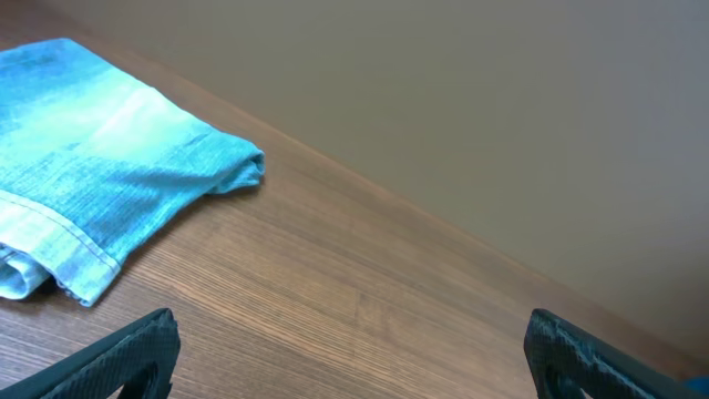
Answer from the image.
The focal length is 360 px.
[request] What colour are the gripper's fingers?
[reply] Black
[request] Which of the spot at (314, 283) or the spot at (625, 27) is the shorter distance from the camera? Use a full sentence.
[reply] Between the spot at (314, 283) and the spot at (625, 27), the one closer to the camera is the spot at (314, 283).
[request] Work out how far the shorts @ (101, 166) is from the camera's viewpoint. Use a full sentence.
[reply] Seen from the camera, the shorts @ (101, 166) lie at a depth of 11 in.
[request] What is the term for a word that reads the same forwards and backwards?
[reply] A palindrome
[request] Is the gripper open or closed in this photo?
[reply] The gripper is open.
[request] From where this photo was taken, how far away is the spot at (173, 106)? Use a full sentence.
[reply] The depth of the spot at (173, 106) is 16 in.
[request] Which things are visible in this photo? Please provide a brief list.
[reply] Folded fabric, wooden surface, wall, gripper fingers
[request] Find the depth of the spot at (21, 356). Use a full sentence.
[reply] The distance between the camera and the spot at (21, 356) comes out to 8 in.
